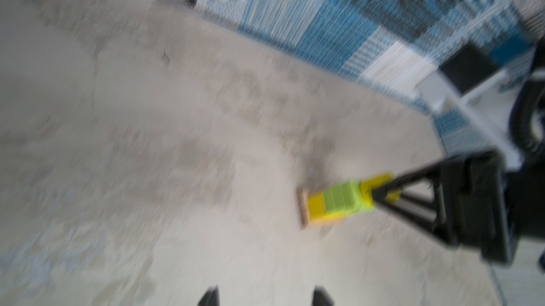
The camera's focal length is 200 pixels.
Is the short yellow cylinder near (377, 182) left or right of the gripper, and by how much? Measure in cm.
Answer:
13.1 cm right
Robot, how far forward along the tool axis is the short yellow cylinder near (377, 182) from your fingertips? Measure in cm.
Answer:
13.9 cm
